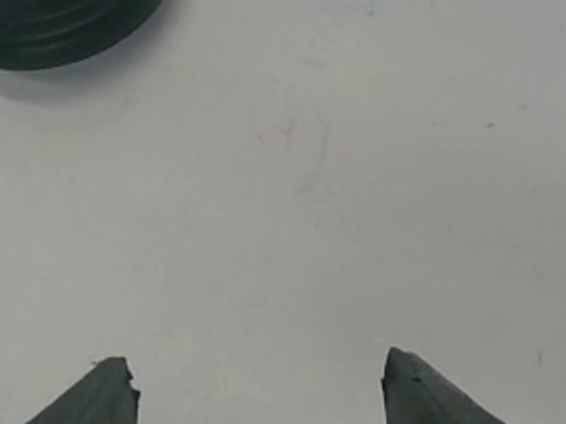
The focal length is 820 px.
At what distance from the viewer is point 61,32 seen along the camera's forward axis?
35.7 centimetres

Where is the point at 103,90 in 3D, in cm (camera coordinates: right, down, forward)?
(-8.3, -5.5, 37.8)

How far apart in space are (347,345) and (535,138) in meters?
0.118

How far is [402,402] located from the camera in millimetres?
127

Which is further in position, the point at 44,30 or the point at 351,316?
the point at 44,30

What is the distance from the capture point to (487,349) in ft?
1.018

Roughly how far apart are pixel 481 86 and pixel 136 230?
0.160 m

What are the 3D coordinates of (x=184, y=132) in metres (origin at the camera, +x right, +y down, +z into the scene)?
(-0.044, -0.035, 0.364)

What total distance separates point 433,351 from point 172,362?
0.337 ft

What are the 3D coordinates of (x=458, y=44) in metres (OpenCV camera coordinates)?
(0.077, -0.073, 0.366)

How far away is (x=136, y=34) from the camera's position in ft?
1.273

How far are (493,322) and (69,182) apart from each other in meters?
0.190

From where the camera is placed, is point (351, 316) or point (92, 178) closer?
point (351, 316)

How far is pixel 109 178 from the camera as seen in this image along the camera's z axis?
0.359 m

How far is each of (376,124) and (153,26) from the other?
0.386ft

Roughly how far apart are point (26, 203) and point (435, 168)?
0.178m

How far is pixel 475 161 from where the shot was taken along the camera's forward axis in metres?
0.342

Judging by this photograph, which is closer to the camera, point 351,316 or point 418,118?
point 351,316

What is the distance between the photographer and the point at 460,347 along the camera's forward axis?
12.27 inches

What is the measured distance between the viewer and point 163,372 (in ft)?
1.052

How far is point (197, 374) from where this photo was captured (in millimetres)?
319
